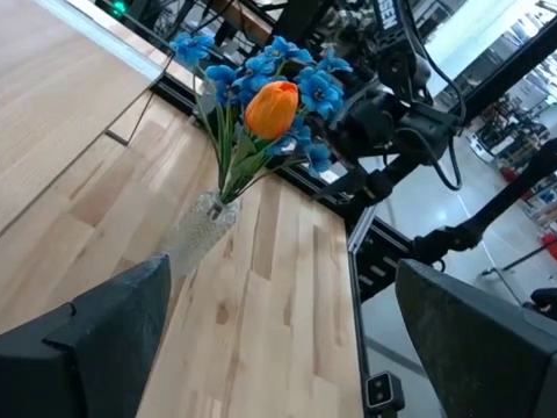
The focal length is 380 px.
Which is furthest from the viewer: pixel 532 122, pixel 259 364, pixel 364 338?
pixel 532 122

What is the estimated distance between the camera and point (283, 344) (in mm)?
543

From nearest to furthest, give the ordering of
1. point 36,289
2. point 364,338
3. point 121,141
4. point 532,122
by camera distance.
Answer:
1. point 36,289
2. point 121,141
3. point 364,338
4. point 532,122

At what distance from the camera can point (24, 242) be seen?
398 millimetres

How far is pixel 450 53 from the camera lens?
14.022ft

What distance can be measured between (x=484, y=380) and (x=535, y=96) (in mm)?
5641

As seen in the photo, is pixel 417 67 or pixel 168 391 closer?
pixel 168 391

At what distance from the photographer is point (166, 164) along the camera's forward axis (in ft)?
2.077

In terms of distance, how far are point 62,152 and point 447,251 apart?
2.846ft

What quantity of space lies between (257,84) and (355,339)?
0.500 meters

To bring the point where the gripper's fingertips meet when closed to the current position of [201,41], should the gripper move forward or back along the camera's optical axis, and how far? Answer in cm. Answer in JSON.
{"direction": "forward", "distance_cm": 21.0}

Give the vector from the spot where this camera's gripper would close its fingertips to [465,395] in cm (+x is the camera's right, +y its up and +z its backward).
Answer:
(3.6, -1.9, 3.0)

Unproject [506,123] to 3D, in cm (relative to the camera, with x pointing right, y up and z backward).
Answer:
(283.4, 106.3, -484.5)

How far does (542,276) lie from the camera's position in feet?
13.137

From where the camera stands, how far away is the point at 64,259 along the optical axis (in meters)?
0.414

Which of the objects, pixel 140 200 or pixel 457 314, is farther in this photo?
pixel 140 200

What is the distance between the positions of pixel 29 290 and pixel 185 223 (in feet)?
0.594

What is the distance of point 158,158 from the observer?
0.628m

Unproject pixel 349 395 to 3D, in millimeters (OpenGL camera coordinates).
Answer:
(105, -277, -561)

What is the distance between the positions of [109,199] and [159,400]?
0.271 m

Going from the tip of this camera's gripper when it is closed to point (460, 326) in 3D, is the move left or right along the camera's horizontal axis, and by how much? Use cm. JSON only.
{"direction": "right", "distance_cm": 3.5}

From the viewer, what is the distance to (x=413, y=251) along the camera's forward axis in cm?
95.3

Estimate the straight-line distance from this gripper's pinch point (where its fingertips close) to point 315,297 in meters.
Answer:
0.564

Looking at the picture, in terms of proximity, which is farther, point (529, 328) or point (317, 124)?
point (317, 124)

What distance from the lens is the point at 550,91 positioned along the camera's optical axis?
456.2cm

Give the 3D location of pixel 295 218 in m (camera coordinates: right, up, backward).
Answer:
(0.033, -0.020, -0.774)

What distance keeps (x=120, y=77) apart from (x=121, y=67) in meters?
0.022
